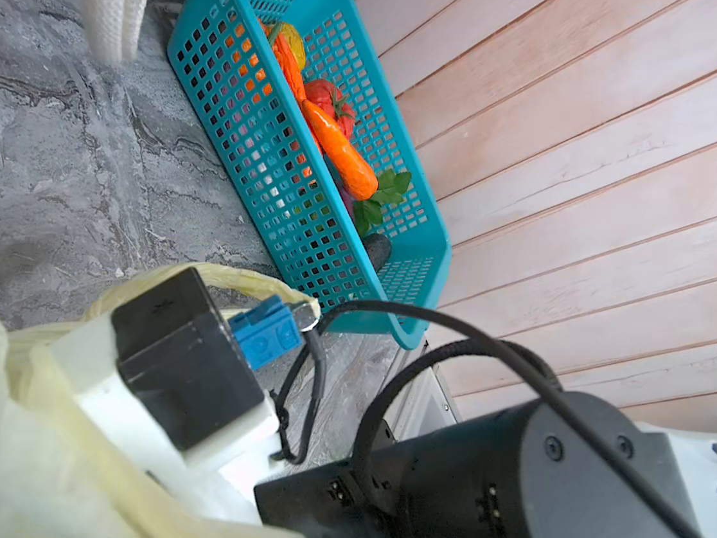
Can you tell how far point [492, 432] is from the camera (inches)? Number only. 5.3
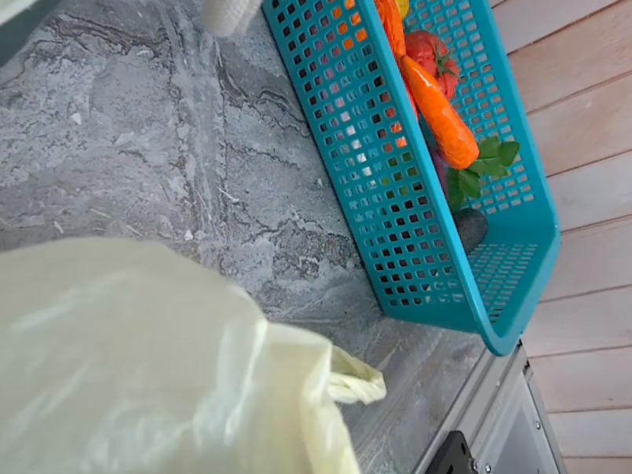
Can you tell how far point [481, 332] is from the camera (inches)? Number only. 14.9
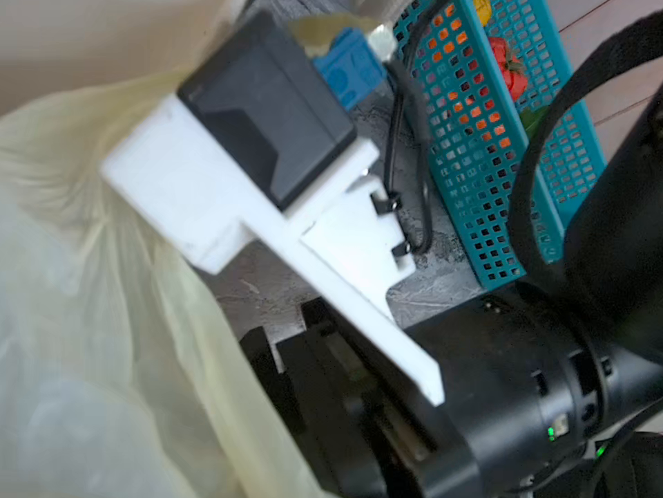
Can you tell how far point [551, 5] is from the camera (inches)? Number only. 22.5
